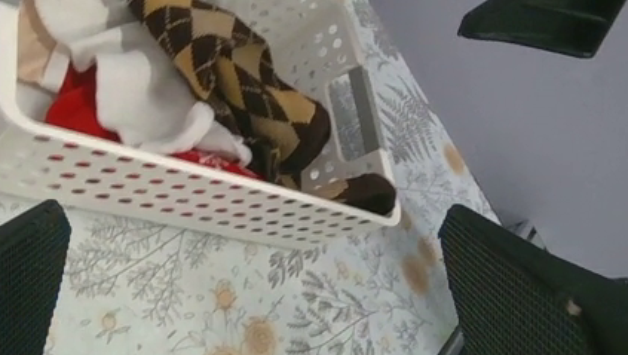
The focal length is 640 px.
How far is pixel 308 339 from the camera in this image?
0.47 meters

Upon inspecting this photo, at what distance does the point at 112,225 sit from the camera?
380 millimetres

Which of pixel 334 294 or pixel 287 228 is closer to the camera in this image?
pixel 287 228

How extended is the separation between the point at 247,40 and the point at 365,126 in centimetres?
12.2

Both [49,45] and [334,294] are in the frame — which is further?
[334,294]

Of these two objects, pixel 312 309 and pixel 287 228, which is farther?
pixel 312 309

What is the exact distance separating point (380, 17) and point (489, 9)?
21.57 inches

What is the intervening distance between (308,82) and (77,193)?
25.5 cm

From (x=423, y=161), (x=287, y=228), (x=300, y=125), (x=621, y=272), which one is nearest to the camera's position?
(x=287, y=228)

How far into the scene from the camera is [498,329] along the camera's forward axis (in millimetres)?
120

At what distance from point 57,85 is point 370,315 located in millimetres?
307

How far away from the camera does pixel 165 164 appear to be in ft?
1.04

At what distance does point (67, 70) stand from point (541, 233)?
0.69 metres

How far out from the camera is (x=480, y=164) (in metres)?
0.89

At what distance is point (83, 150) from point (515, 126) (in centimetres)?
66.6

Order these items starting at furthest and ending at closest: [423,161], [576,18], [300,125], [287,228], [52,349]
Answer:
[423,161] → [300,125] → [287,228] → [576,18] → [52,349]

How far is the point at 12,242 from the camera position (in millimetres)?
114

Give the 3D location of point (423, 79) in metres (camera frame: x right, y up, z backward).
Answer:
(0.148, 0.135, -0.881)

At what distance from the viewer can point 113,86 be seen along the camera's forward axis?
1.248 feet

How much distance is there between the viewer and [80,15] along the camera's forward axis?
1.287ft

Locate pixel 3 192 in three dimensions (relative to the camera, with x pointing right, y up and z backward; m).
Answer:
(-0.165, -0.008, -0.328)

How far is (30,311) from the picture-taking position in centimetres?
12.4

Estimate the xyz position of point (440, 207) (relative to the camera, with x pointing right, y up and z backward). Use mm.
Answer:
(135, -31, -708)
